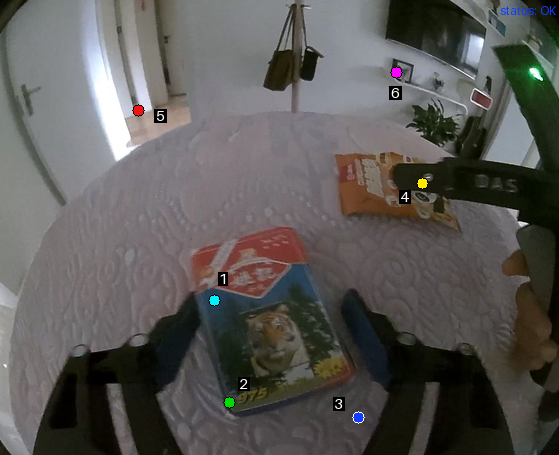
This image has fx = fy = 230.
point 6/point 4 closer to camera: Point 4
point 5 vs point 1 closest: Point 1
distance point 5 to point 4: 324.9 cm
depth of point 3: 7.5 cm
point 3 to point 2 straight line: 6.2 cm
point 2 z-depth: 6.9 cm
